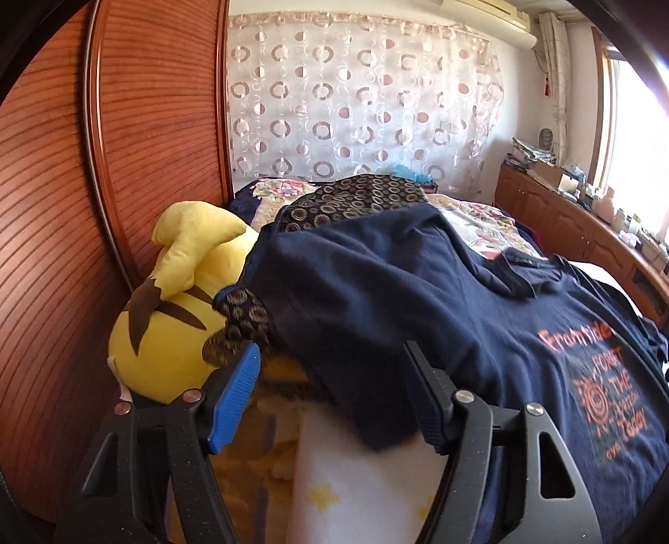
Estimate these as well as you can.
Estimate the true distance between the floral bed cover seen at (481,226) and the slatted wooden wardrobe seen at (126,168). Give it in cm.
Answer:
It's about 136.1 cm.
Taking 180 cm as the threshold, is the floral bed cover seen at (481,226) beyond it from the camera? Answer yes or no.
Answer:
no
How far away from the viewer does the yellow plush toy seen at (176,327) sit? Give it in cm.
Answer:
I'd say 29.4 cm.
